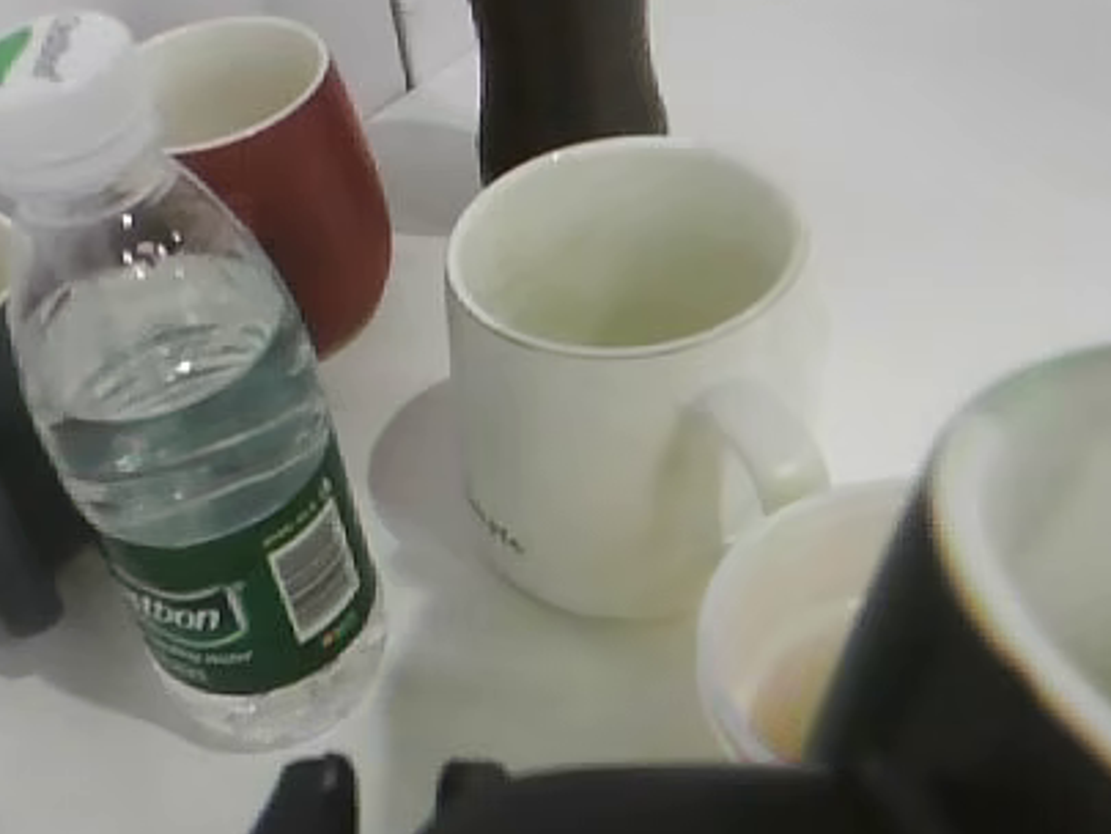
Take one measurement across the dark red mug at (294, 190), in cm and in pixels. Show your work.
Real size ~ 10.6 cm
Endpoints: (209, 20), (362, 327)
Size in the image = sqrt((362 - 209)**2 + (327 - 20)**2) = 343 px
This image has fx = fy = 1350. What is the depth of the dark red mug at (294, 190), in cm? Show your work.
Depth = focal length * real size / size in the image = 1350 * 10.6 / 343 = 41.7 cm
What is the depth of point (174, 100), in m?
0.43
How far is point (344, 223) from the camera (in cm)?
40.7
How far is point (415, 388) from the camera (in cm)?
41.7
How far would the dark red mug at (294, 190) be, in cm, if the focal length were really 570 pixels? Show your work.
Depth = focal length * real size / size in the image = 570 * 10.6 / 343 = 17.6 cm
